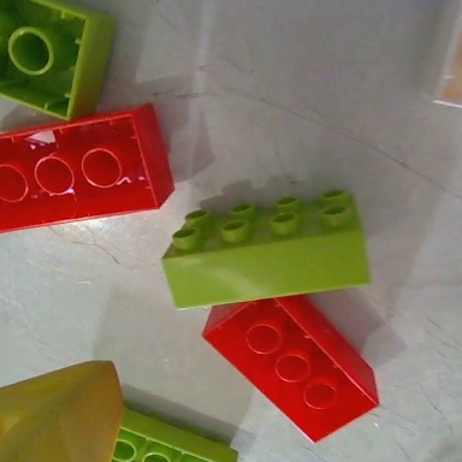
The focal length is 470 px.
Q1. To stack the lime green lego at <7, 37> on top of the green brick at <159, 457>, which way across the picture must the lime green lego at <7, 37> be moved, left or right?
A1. Right.

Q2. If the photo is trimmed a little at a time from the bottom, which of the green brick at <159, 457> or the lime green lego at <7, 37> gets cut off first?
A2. The green brick.

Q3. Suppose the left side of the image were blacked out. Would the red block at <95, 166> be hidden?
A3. Yes.

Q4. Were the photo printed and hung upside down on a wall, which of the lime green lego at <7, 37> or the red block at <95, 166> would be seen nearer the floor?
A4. The lime green lego.

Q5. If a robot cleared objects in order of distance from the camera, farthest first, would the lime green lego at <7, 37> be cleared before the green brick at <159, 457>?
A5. No.

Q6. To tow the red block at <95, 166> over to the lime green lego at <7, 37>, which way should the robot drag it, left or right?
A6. Left.

